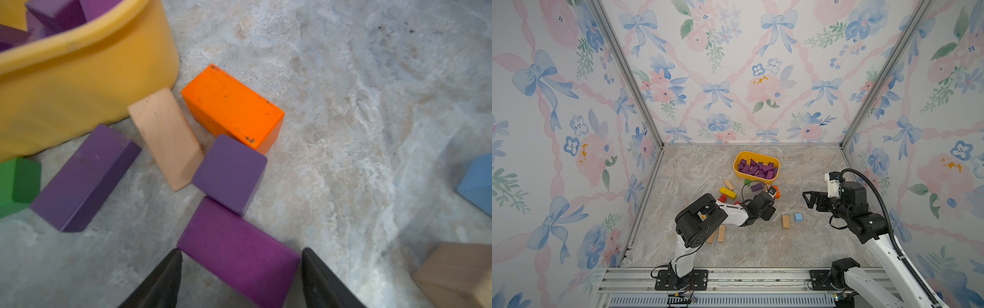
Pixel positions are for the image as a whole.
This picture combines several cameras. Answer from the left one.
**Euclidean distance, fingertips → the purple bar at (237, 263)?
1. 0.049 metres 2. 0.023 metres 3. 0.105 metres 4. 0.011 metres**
4.

